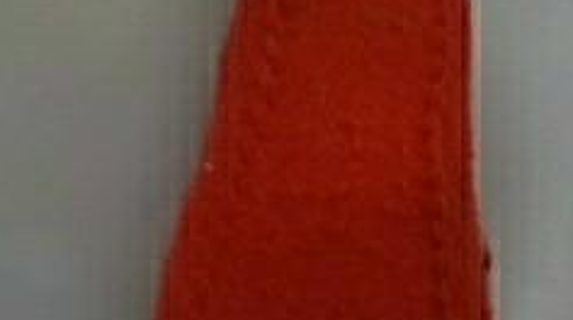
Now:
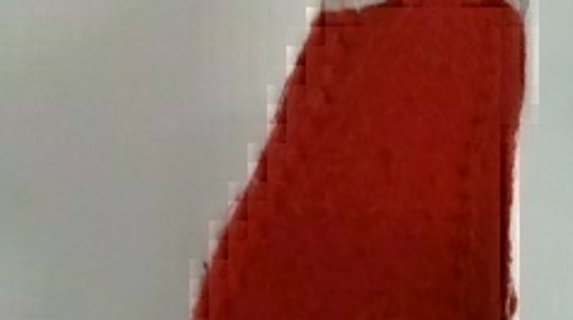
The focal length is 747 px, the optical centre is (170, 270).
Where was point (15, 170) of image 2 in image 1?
out of view
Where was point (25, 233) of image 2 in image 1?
out of view
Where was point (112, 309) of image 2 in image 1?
out of view
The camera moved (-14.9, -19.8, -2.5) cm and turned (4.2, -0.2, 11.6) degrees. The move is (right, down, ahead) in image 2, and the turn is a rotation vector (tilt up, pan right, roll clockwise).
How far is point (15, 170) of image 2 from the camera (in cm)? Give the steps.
Same point in image 1: out of view, so can't triangulate
Estimated depth ≈ 23.3 cm
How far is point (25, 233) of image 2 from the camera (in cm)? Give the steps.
Same point in image 1: out of view, so can't triangulate
Estimated depth ≈ 23.3 cm
